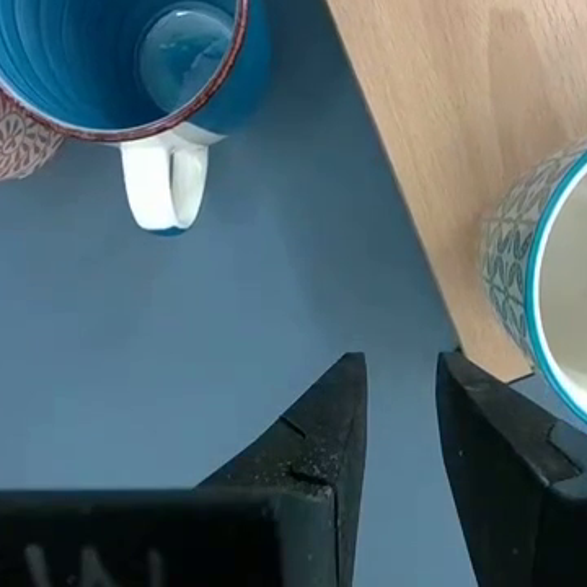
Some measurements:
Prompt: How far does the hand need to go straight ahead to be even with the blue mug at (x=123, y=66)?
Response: 16.2 cm.

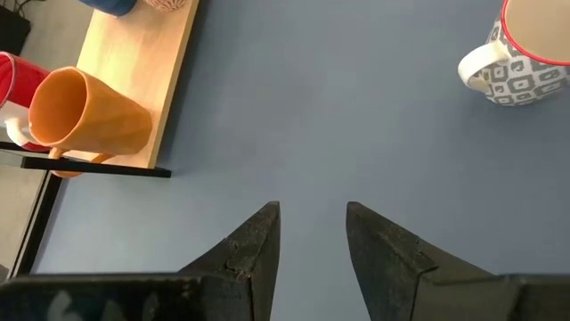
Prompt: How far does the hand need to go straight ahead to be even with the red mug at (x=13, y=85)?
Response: 23.8 cm.

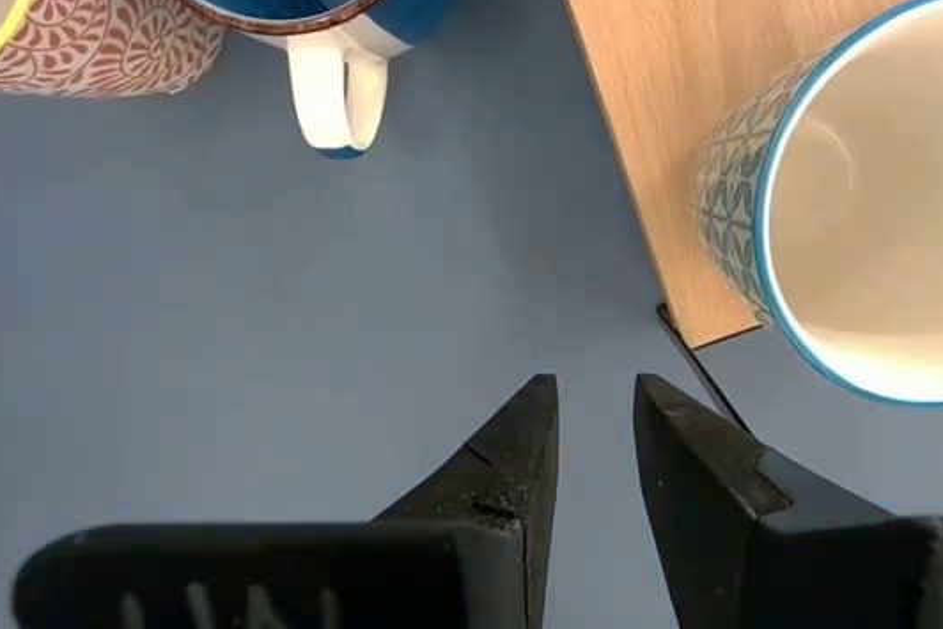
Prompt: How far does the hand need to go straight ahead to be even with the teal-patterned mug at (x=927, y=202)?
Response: 8.0 cm.

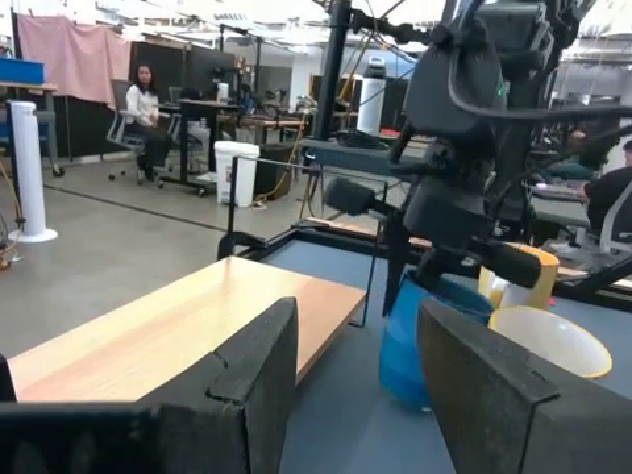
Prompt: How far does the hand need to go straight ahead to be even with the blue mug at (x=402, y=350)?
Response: 19.6 cm.

